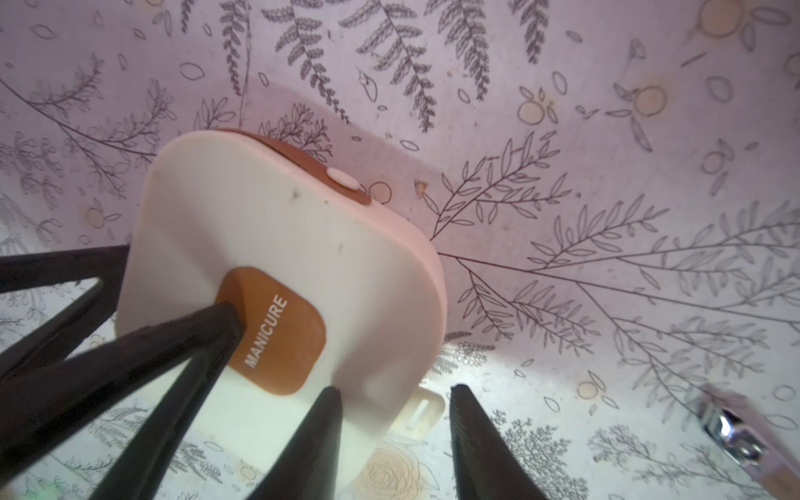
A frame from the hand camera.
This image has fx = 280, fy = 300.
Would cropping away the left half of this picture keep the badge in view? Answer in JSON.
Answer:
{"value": "no"}
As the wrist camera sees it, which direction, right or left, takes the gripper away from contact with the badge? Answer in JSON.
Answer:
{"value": "right"}
